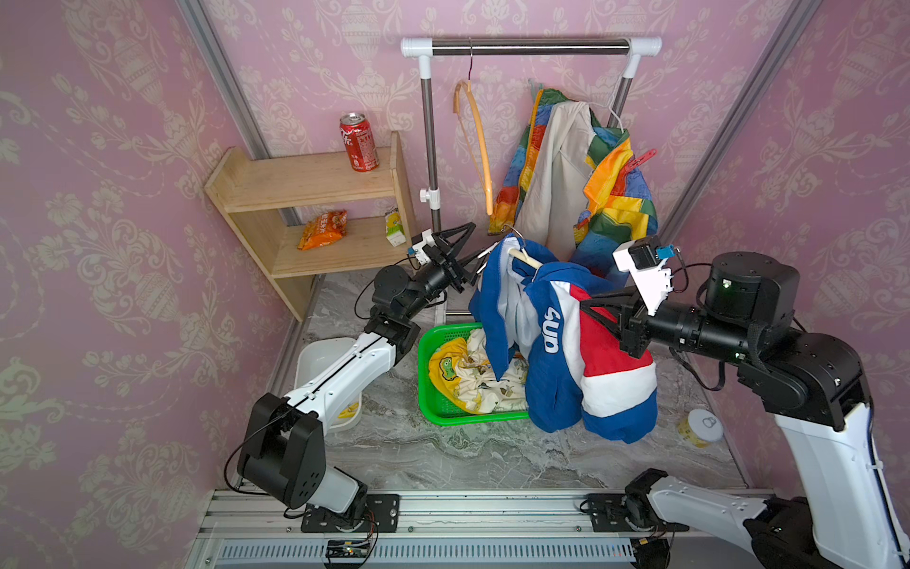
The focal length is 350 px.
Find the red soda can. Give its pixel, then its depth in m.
(361, 147), 0.768 m
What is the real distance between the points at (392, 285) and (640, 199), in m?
0.487
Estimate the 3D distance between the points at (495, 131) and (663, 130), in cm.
43.2
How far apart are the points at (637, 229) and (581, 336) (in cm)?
28.4
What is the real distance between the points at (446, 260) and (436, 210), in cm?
29.0
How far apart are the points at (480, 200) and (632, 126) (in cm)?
43.9
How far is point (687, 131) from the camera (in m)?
0.907
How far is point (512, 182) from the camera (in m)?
0.959
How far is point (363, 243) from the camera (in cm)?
99.3
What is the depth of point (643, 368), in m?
0.523
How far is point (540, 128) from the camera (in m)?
0.819
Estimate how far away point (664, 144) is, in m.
0.934
